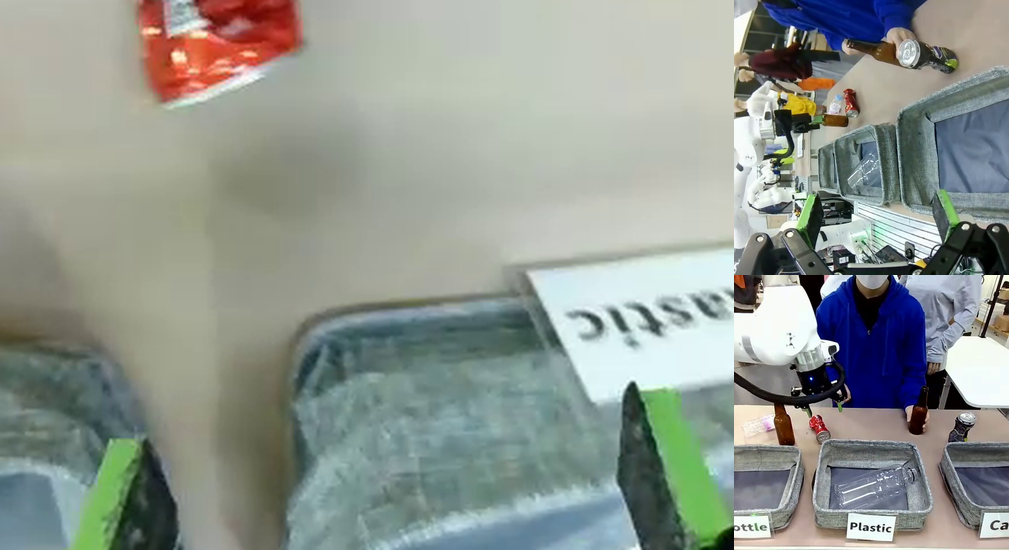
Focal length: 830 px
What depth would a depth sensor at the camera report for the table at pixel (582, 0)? 28.9 centimetres
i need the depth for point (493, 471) 23.8 centimetres
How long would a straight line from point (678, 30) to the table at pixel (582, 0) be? 4.4 centimetres
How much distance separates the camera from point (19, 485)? 31.2 centimetres
